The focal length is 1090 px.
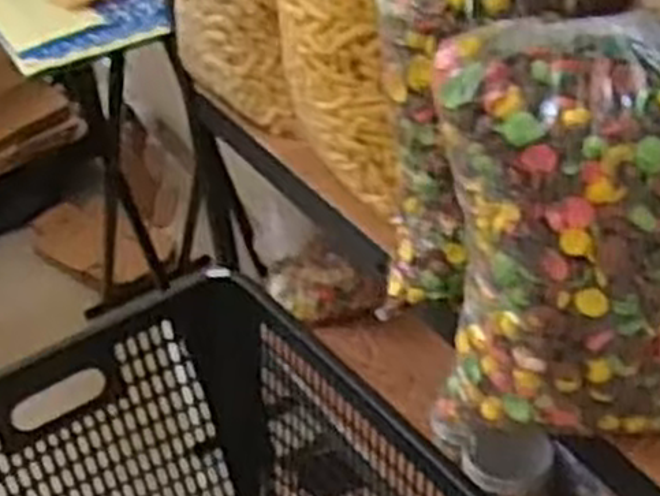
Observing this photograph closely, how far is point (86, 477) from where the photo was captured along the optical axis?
113.1cm

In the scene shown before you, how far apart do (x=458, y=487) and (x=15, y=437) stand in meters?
0.448

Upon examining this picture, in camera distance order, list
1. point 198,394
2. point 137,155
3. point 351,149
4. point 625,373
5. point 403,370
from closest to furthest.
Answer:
point 625,373 → point 351,149 → point 198,394 → point 403,370 → point 137,155

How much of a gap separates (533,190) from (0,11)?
106.5 cm

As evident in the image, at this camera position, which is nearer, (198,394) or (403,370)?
(198,394)

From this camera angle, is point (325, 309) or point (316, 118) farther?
point (325, 309)

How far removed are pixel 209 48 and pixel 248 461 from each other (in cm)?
45.0

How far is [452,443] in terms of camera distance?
3.814 ft

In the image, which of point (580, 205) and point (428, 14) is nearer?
point (580, 205)

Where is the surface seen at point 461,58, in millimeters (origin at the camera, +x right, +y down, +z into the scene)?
(83, -120, 686)

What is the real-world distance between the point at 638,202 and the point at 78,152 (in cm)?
216.0

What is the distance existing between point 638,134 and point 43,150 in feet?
6.963

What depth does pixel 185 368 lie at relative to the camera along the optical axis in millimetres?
1154

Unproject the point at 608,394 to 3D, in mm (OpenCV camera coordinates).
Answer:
(190, 100, 744)

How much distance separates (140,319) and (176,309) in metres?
0.042

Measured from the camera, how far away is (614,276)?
2.221 feet

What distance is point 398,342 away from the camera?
56.11 inches

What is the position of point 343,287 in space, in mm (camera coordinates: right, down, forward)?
(18, 53, 1448)

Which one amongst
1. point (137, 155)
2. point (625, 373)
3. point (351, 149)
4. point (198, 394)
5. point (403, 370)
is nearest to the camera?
point (625, 373)

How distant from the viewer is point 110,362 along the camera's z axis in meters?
1.086

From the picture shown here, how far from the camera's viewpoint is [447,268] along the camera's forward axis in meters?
0.917

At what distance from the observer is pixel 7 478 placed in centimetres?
106.8

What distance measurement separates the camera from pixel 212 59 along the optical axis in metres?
1.150
